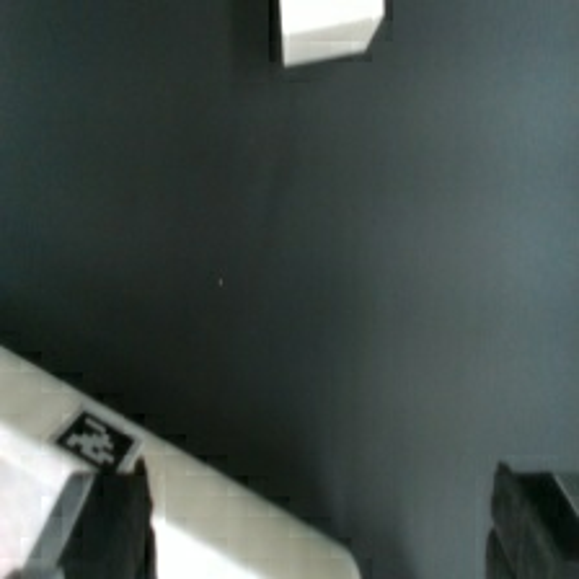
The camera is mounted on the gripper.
**Question:** Checking: how far is the surface at column 339, row 42 from my camera right now? No need to be exact.
**Answer:** 139 millimetres

**Question:** What depth would a depth sensor at the camera report for the surface at column 192, row 391? No need to be exact.
**Answer:** 159 millimetres

**Question:** How far is the surface at column 94, row 435 from the surface at column 200, row 326? No need to be exact.
**Answer:** 42 millimetres

**Question:** what is distance of the surface at column 32, row 350 to the camera
No need to be exact.
**Answer:** 157 millimetres

**Question:** Checking: how far is the surface at column 32, row 350 from the surface at column 192, row 391? No need to be exact.
**Answer:** 62 millimetres

